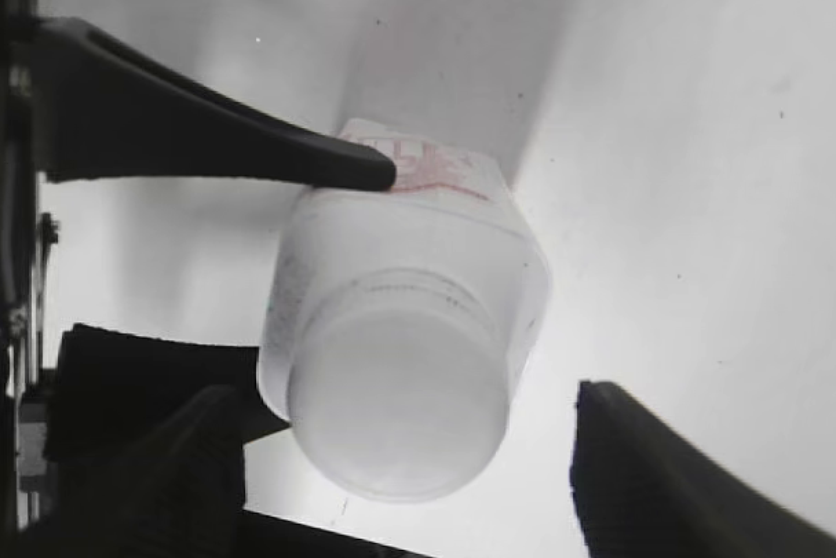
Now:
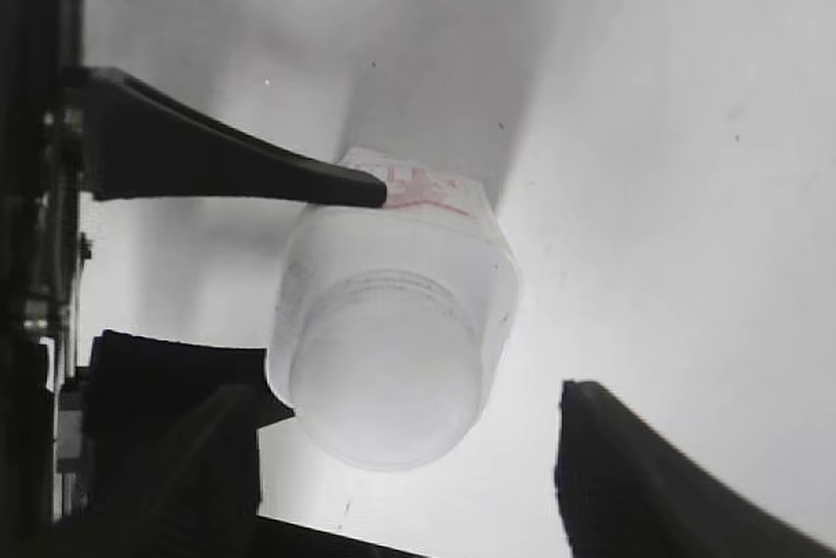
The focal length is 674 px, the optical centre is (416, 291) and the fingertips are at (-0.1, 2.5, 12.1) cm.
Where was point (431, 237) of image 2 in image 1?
[449, 232]
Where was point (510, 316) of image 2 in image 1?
[538, 321]
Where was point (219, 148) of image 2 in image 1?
[200, 117]
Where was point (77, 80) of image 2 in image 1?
[25, 32]
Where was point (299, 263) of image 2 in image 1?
[297, 258]
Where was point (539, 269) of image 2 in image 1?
[556, 256]
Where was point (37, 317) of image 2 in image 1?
out of view
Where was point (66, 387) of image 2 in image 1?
[28, 396]
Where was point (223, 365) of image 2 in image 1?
[208, 364]
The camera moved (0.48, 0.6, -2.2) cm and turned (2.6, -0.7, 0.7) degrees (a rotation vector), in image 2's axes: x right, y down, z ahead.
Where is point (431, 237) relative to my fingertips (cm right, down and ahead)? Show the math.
Match in image 1: (449, 232)
Lens distortion: small
Corrected for the turn = (449, 232) rotated by (-2.6, 0.7, -0.7) degrees = (457, 262)
Shift in x = 457 - 431 = 26 px
Pixels from centre = 457 - 416 = 41 px
Depth = (focal length * move right - pixels from centre * move ahead) / shift = (674 * 0.48 - 41 * (-2.2)) / 26 = (323.52 - (-90.2)) / 26 = 413.72 / 26 = 15.9 cm
Right of the camera = (x - centre x) * depth / focal length = (431 - 416) * 15.9 / 674 = 0.4 cm
Down from the camera = (y - centre y) * depth / focal length = (237 - 291) * 15.9 / 674 = -1.3 cm
From the fingertips = (right, down, depth) - fingertips = (0.4, -1.3, 15.9) - (-0.1, 2.5, 12.1) = (0.5, -3.8, 3.8) cm
Is that point where the fingertips would close? no
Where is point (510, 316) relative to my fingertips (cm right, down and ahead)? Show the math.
Match in image 1: (538, 321)
Lens distortion: small
Corrected for the turn = (538, 321) rotated by (-2.6, 0.7, -0.7) degrees = (547, 350)
Shift in x = 547 - 510 = 37 px
Pixels from centre = 547 - 416 = 131 px
Depth = (focal length * move right - pixels from centre * move ahead) / shift = (674 * 0.48 - 131 * (-2.2)) / 37 = (323.52 - (-288.2)) / 37 = 611.72 / 37 = 16.5 cm
Right of the camera = (x - centre x) * depth / focal length = (510 - 416) * 16.5 / 674 = 2.3 cm
Down from the camera = (y - centre y) * depth / focal length = (316 - 291) * 16.5 / 674 = 0.6 cm
From the fingertips = (right, down, depth) - fingertips = (2.3, 0.6, 16.5) - (-0.1, 2.5, 12.1) = (2.4, -1.9, 4.4) cm
Is that point where the fingertips would close? no
